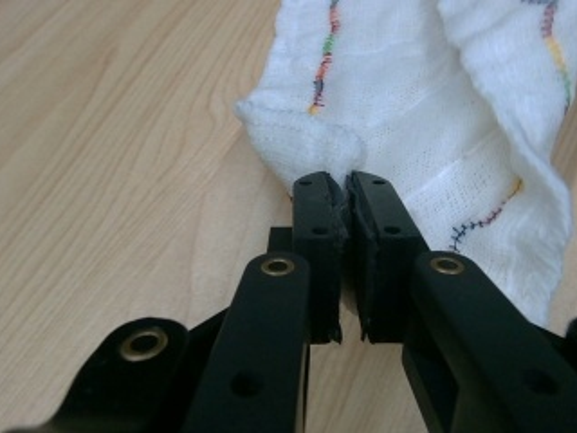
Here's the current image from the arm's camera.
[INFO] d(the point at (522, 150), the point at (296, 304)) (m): 0.08
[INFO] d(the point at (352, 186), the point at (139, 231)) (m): 0.10
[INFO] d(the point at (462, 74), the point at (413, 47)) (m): 0.03
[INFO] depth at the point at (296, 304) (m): 0.07
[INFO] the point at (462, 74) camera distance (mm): 140
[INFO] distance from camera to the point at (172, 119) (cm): 19
